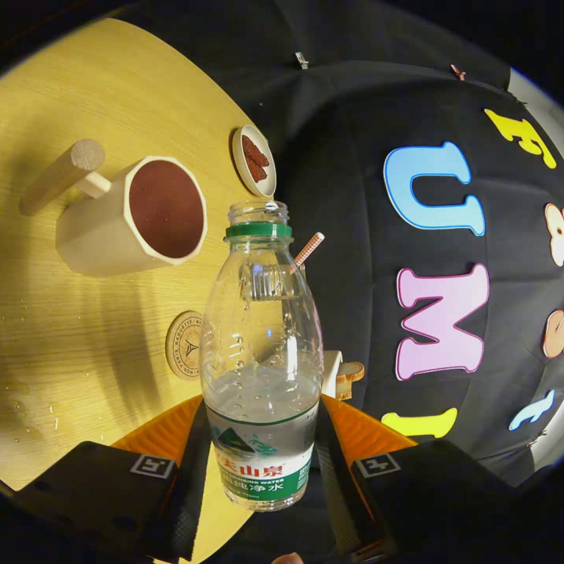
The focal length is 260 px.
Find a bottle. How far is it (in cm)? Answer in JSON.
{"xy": [260, 347], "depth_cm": 10.3}
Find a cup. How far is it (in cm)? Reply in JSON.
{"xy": [131, 229], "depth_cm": 12.4}
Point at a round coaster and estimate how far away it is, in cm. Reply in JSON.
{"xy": [183, 331], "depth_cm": 27.7}
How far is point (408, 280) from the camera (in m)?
0.58
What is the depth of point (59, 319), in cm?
15.3
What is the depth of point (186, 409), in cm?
11.9
